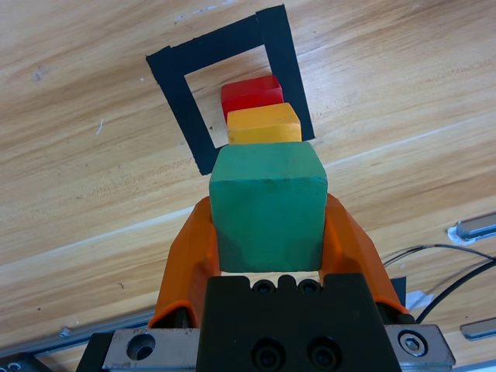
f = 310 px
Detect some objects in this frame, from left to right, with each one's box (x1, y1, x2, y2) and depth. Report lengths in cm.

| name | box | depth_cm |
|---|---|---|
| black tape square | [146, 5, 315, 175] | 21.1 |
| red cube | [221, 75, 284, 119] | 19.5 |
| yellow cube | [227, 103, 301, 144] | 16.7 |

